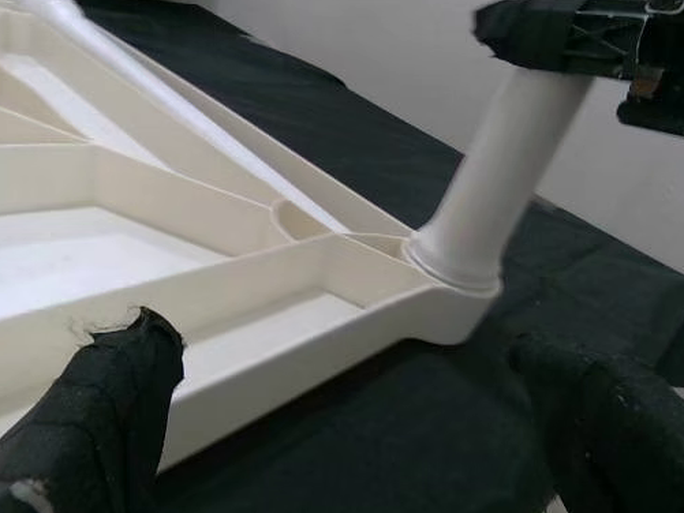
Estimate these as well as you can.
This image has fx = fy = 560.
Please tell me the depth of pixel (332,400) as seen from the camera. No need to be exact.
Roughly 9 in.
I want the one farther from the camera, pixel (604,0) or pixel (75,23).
Pixel (75,23).
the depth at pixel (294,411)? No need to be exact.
Roughly 9 in.
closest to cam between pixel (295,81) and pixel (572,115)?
Pixel (572,115).
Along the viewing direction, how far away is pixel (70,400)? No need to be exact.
Roughly 3 in.
